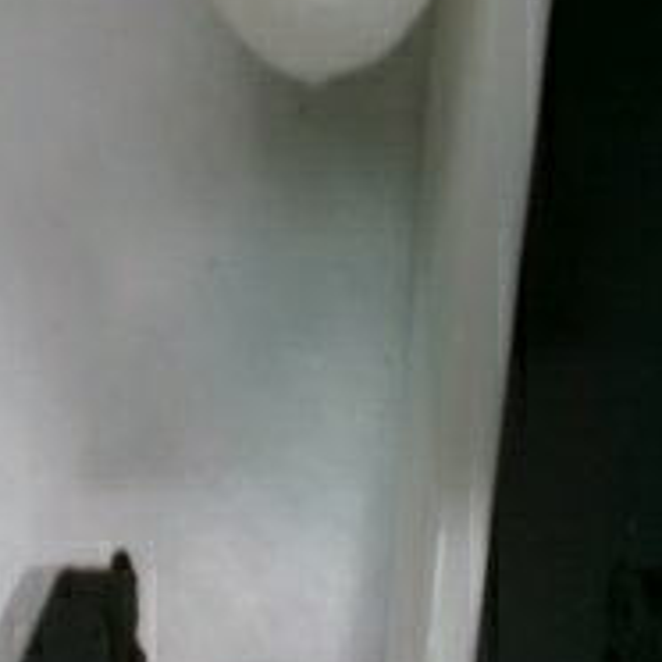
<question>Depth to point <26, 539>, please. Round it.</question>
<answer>5 inches</answer>
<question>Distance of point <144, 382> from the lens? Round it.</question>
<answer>5 inches</answer>
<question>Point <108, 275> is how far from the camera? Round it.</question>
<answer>5 inches</answer>
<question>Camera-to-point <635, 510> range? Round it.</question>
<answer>5 inches</answer>
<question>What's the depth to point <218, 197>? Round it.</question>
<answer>5 inches</answer>
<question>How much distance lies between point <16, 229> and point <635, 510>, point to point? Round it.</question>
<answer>6 inches</answer>
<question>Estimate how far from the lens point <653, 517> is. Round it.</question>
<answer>5 inches</answer>
